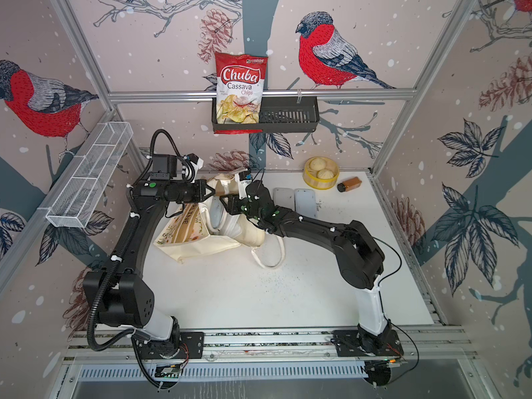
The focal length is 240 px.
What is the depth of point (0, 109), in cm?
57.2
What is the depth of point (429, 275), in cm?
91.8
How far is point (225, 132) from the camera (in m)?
0.94
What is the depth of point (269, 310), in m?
0.83
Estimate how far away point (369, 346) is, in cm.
65.5
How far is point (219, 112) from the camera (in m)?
0.91
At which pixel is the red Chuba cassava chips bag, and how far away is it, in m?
(241, 78), 0.845 m
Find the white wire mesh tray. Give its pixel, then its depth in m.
(73, 207), 0.707 m
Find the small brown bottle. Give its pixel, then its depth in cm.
(354, 183), 114.3 cm
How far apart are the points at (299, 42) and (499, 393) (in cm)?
121.3
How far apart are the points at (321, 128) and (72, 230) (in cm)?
104.1
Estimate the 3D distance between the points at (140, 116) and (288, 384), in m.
1.10
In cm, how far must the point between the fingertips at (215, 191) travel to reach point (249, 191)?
13.8
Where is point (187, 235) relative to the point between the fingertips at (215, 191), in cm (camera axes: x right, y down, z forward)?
-9.7, 14.8, 0.5
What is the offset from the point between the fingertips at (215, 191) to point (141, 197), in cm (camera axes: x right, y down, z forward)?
-13.6, 1.5, -25.0
